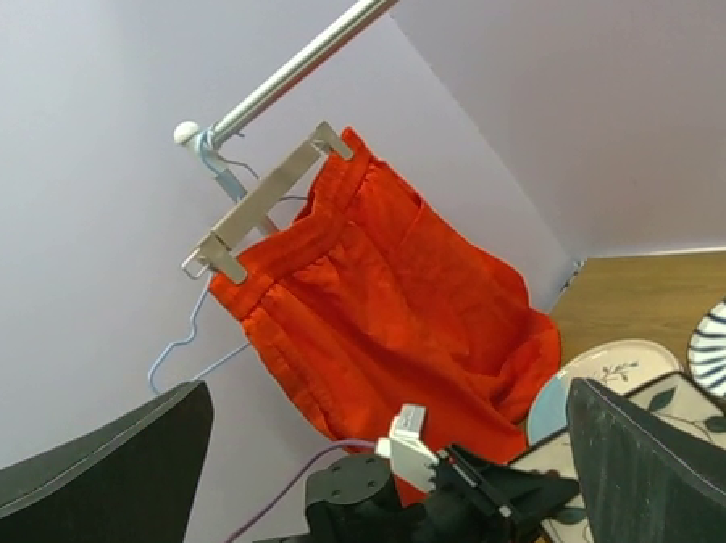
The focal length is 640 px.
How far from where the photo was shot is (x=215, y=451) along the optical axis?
0.825 meters

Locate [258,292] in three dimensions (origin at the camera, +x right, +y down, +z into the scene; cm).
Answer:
(-10.4, 2.2, 65.2)

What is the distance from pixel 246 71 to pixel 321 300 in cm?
36.9

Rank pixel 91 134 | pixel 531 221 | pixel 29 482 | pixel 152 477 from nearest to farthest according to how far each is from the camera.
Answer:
pixel 29 482, pixel 152 477, pixel 91 134, pixel 531 221

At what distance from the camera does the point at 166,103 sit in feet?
2.743

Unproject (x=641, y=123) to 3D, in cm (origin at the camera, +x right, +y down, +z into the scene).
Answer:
(36.6, -19.5, 81.8)

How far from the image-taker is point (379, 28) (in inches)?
38.73

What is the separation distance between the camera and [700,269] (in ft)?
2.811

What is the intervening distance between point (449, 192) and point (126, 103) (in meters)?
0.484

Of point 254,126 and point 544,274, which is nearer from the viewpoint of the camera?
point 254,126

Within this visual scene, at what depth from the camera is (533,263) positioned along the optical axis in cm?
109.2

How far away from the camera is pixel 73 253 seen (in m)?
0.775

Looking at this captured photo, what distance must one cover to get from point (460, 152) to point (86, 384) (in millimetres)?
646

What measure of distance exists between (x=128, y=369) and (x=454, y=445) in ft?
1.440

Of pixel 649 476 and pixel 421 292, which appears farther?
pixel 421 292

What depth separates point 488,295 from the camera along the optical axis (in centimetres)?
86.9

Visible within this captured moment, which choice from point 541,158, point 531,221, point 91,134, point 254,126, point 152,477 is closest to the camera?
point 152,477

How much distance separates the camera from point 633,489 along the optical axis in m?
0.100

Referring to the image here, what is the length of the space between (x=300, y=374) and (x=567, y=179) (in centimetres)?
57.0

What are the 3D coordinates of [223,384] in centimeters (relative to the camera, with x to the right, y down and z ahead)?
(-18.1, 14.8, 83.5)

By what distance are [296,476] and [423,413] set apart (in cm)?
36.2

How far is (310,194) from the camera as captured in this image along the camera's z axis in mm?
745
